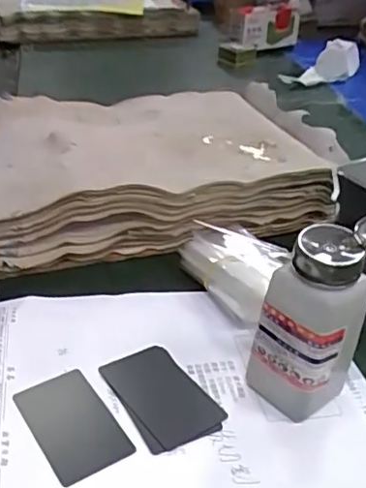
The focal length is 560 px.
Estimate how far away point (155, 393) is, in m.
0.41
